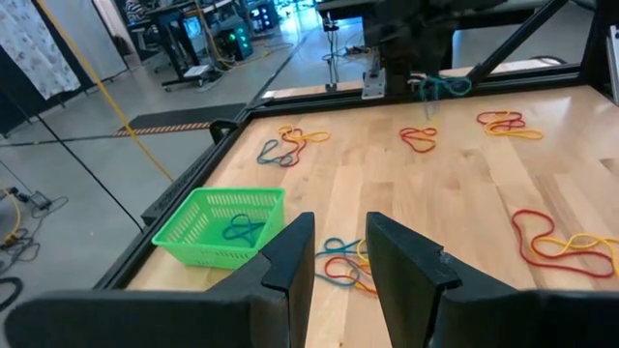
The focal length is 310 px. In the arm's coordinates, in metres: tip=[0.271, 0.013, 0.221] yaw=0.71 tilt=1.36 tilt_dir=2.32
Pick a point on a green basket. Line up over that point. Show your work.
Green basket: pixel (190, 236)
Spot straight below the gripper: below the image
Error right in the image ≈ -0.230 m
Error up in the image ≈ 0.254 m
Image right, in the arm's axes = (cos(yaw), sin(yaw)) = (cos(0.71), sin(0.71)) = (0.758, 0.652)
Image up, in the arm's axes = (-sin(yaw), cos(yaw)) = (-0.652, 0.758)
Move = error right × image right + error up × image up = -0.230 × (0.758, 0.652) + 0.254 × (-0.652, 0.758) = (-0.340, 0.043) m
Goal = tip + move = (0.271, 0.013) + (-0.340, 0.043) = (-0.069, 0.056) m
Length of the move = √((-0.340)² + 0.043²) = 0.343 m
Lined up before moving (within 0.02 m)? 0.343 ≥ 0.02, so no
